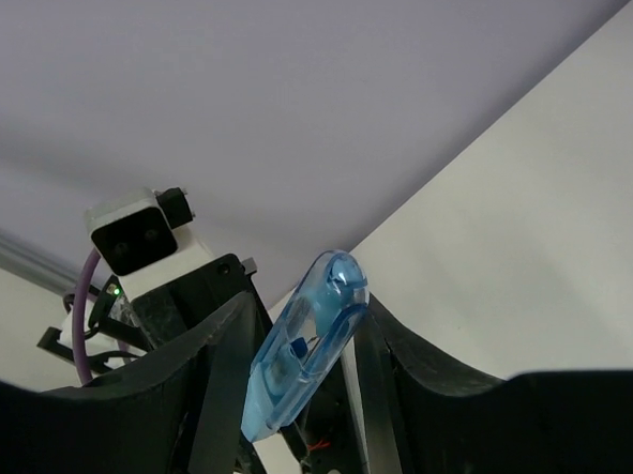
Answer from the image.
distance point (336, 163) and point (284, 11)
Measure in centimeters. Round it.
22 cm

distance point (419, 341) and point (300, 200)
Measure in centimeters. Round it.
60 cm

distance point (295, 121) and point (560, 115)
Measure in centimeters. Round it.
35 cm

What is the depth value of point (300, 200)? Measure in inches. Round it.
27 in

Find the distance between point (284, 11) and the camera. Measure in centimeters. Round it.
53 cm

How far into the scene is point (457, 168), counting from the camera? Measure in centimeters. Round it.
62 cm

